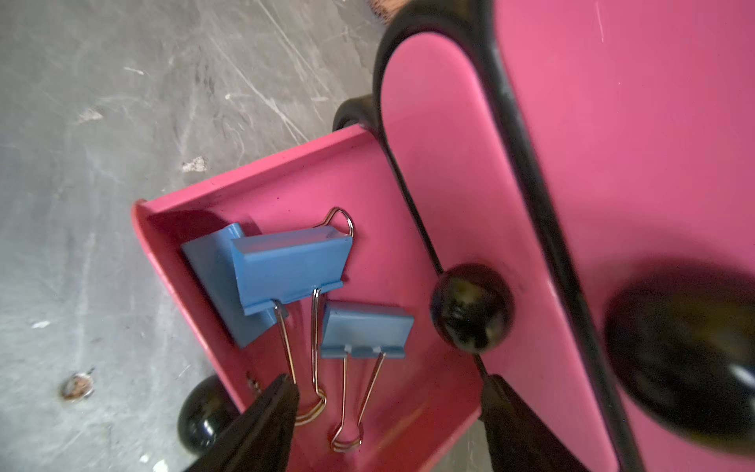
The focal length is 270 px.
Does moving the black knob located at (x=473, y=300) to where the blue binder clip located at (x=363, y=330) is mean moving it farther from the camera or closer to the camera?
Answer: Farther
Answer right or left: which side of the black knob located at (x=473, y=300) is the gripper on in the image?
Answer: Left
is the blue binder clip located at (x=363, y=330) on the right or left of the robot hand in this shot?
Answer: Left
